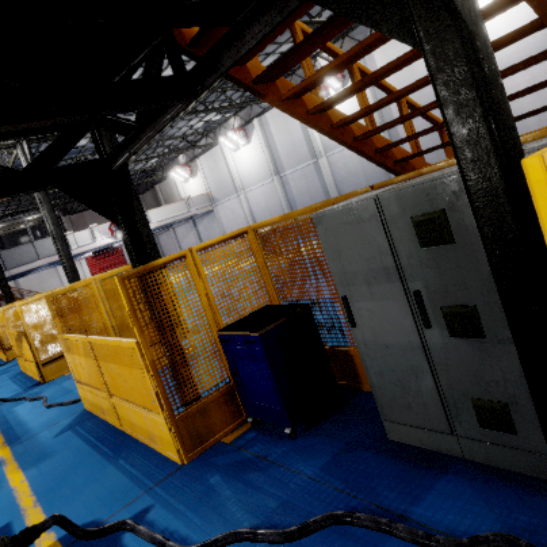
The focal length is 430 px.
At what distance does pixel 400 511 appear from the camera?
11.0ft

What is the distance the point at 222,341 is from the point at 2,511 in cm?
347

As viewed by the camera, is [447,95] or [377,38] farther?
[377,38]

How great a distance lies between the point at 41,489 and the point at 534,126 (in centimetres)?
1961

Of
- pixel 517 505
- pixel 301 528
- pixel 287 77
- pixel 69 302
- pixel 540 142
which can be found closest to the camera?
pixel 540 142

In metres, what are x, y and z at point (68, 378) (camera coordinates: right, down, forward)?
(-5.32, 2.70, 10.70)

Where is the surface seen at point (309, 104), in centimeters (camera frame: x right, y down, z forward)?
(36, -180, 461)

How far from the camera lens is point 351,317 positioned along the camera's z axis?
395 centimetres

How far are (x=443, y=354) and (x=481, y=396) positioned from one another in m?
0.36

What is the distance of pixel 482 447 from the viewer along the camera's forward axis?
3.55m

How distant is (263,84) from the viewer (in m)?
4.22

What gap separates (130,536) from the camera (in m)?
3.90

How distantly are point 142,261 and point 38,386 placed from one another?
8.27 m

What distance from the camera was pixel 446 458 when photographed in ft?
12.4

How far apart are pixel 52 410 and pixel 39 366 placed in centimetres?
307

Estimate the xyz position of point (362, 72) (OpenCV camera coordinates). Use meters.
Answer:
(1.03, -2.43, 5.30)

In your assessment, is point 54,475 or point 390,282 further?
point 54,475

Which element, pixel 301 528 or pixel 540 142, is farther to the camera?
pixel 301 528

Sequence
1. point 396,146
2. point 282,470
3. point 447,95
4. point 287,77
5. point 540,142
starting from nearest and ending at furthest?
point 447,95 → point 540,142 → point 282,470 → point 396,146 → point 287,77

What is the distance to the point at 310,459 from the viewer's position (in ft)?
14.1

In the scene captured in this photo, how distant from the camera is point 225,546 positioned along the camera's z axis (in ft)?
11.4

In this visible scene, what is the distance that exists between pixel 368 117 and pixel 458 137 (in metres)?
3.58

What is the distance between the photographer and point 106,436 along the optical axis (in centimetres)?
629
